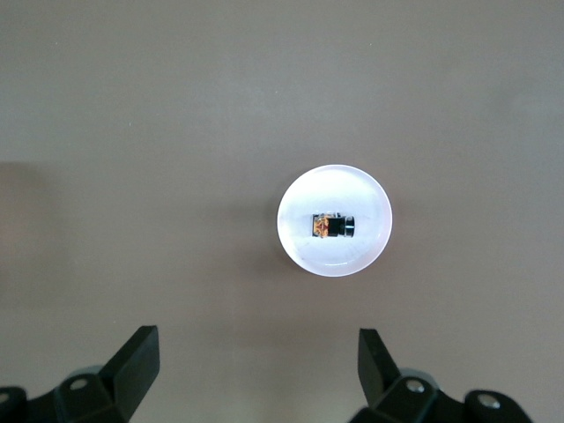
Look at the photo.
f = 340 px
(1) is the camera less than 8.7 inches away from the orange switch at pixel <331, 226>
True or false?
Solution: false
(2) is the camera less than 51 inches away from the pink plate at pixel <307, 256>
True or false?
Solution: true
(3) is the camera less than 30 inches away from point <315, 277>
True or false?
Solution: true
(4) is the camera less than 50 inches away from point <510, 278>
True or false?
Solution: true
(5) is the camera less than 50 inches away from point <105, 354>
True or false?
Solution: true
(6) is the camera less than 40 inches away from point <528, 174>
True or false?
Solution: true
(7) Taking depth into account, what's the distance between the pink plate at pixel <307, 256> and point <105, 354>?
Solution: approx. 16.5 inches
